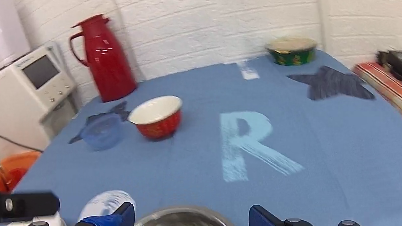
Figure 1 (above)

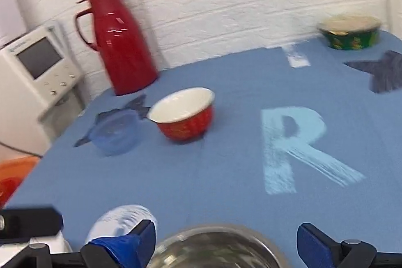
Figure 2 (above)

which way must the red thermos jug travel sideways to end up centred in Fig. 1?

right

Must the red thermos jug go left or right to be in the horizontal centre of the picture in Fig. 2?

right

